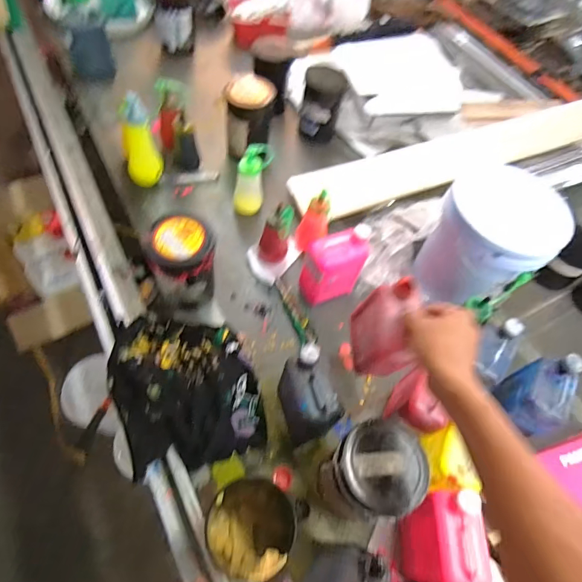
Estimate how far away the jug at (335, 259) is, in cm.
74.0
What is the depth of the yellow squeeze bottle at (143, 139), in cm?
81.5
